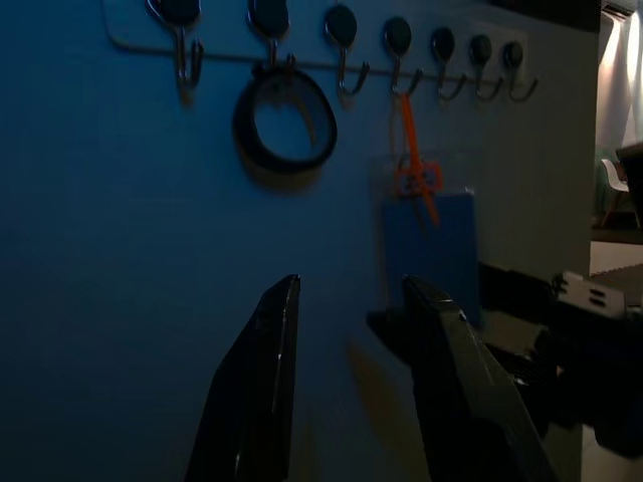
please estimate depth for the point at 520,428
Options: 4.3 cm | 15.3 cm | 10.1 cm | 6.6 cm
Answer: 6.6 cm
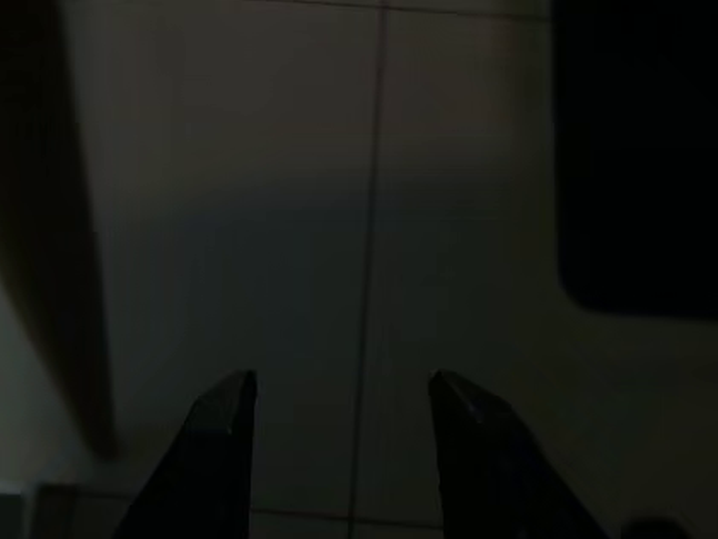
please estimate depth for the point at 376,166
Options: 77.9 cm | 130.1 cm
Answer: 77.9 cm
